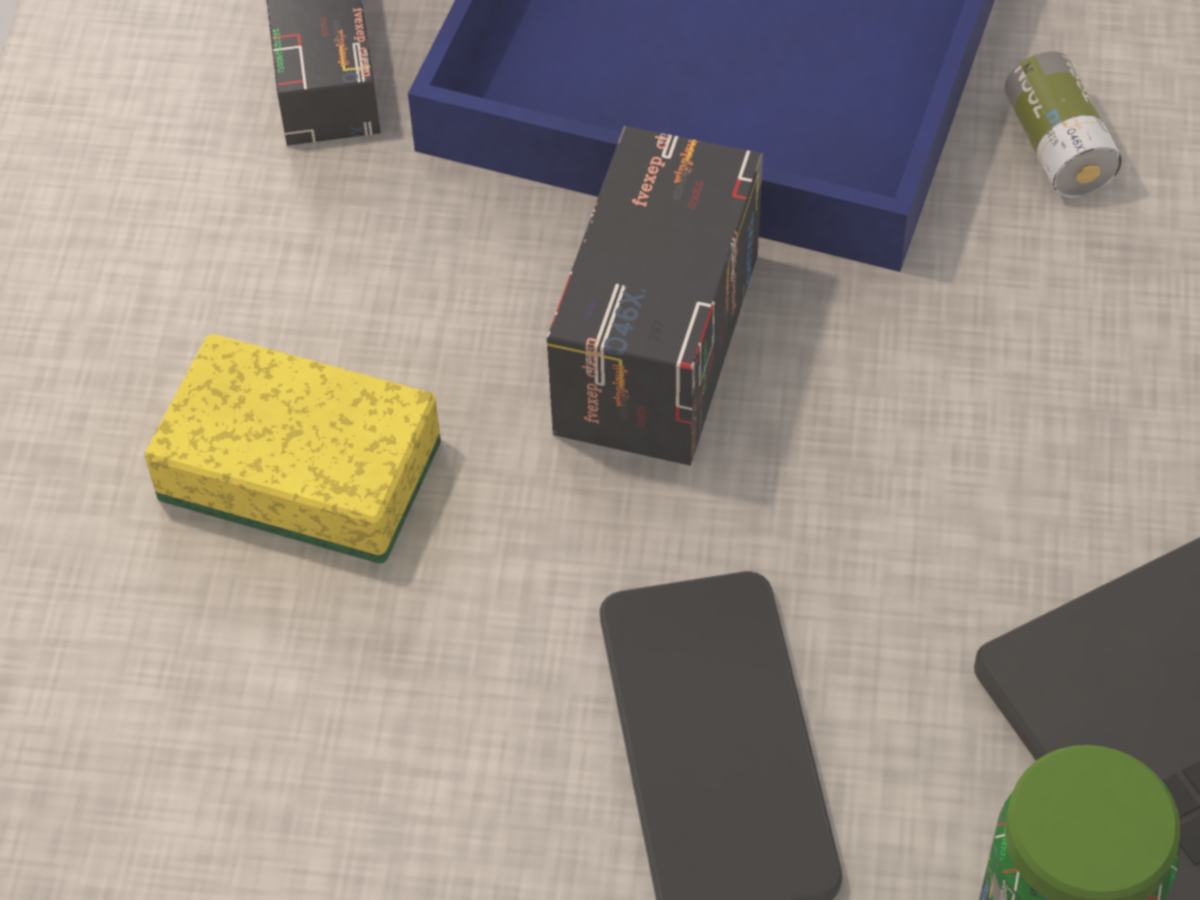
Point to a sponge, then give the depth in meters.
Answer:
(295, 447), 1.066 meters

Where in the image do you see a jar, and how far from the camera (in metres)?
(1085, 831), 0.876 metres

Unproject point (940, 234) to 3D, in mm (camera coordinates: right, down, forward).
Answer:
(153, -97, 1167)

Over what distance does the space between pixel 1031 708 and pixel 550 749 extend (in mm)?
190

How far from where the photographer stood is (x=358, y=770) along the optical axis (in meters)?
1.02

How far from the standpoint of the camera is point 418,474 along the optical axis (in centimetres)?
108.5

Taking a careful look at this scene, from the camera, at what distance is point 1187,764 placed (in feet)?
3.28

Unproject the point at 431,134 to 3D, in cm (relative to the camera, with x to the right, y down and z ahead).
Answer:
(-7.7, -14.5, 118.6)

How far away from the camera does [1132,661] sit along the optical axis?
1.03 meters

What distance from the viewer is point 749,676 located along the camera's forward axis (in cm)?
103.1

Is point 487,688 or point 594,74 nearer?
point 487,688

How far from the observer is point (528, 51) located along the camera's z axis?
1.23 m

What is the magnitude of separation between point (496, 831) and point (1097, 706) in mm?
240

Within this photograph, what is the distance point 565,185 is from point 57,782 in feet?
1.18

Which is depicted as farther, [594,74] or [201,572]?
[594,74]

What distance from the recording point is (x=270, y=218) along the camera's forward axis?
1.18 meters

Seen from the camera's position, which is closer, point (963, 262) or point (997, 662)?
point (997, 662)

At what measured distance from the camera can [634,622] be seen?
3.431ft

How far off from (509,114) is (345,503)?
0.21 meters
